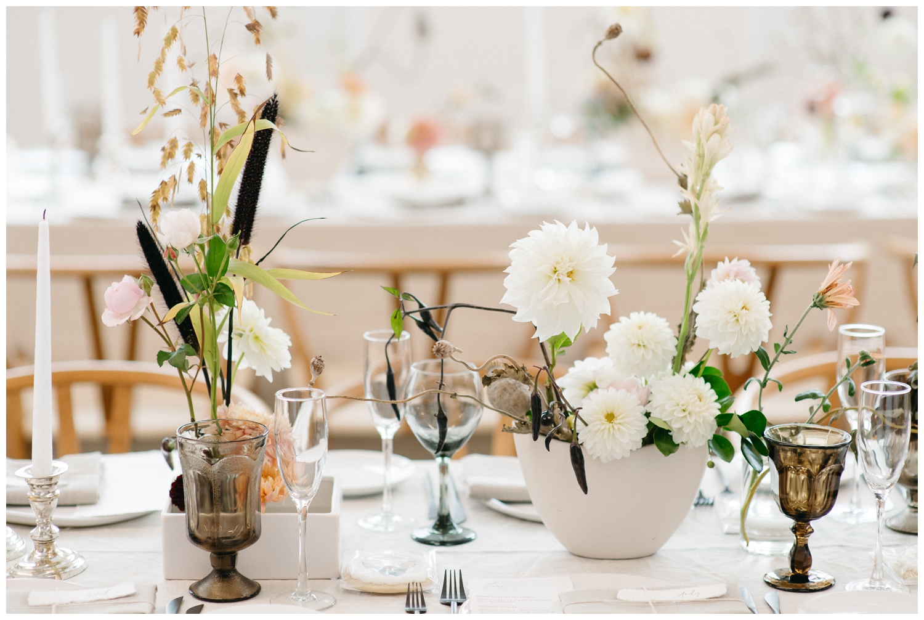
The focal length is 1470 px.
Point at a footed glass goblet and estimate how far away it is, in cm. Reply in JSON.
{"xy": [443, 431], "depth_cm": 152.1}
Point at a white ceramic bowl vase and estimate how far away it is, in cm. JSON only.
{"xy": [611, 496], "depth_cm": 150.8}
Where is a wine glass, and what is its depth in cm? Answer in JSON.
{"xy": [302, 474], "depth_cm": 139.4}
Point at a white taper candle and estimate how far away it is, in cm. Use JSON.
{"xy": [44, 360], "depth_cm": 147.1}
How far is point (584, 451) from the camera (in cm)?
149.6
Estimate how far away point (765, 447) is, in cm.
150.2
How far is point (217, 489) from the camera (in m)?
1.40
